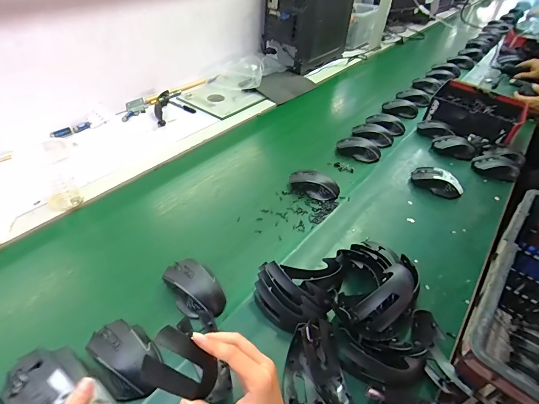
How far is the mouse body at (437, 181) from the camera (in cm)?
78.9
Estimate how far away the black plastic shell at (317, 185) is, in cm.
76.4
